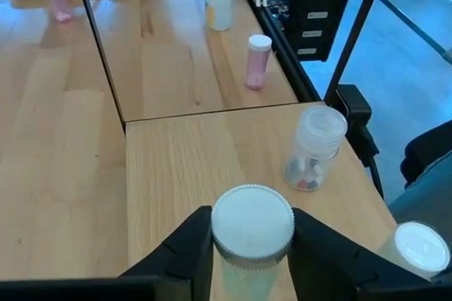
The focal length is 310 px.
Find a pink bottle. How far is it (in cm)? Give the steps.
Location: (261, 43)
Edges: (255, 89), (261, 34)
Span in pixels = sqrt((261 - 255)^2 + (89 - 34)^2) = 55 px
Physical span ≈ 6.6 cm
Distance = focal length * physical span / span in pixels = 310 * 6.6 / 55 = 37.2 cm
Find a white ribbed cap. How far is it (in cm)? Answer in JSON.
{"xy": [423, 247], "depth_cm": 15.5}
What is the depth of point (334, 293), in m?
0.072
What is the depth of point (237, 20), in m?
0.506
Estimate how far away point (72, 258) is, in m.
0.248
